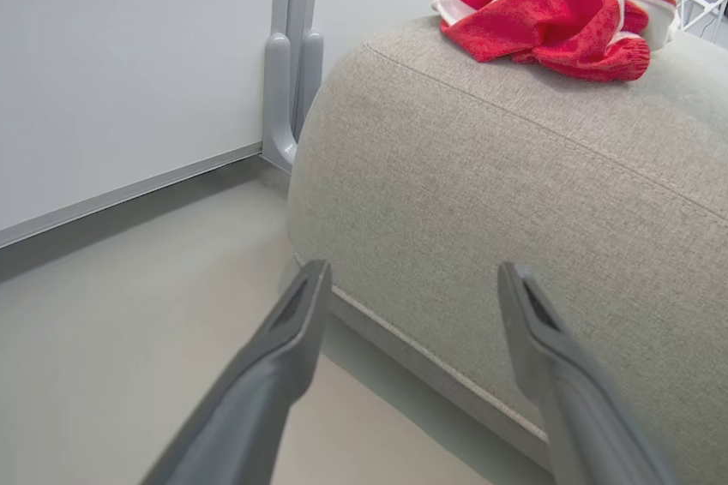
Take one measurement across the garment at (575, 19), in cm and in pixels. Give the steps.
Physical size ≈ 17.0 cm
Opposite edges: (442, 19), (672, 19)
Apparent size = 672 − 442 = 230 px
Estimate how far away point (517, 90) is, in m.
0.29
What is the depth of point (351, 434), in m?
0.41
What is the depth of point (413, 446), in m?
0.42
